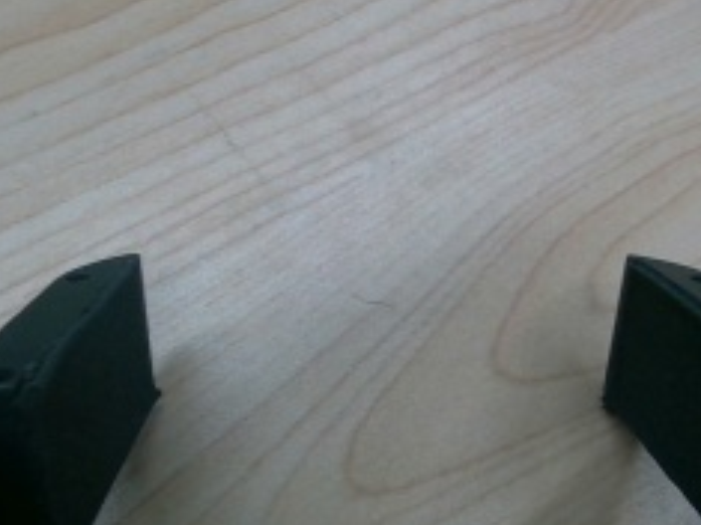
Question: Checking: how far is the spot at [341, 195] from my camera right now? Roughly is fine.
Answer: 5 in or so.

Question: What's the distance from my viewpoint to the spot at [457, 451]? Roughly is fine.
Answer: 4 in, roughly.

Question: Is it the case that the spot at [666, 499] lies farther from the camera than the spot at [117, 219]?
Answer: No

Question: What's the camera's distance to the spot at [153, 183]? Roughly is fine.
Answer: Close to 5 in.

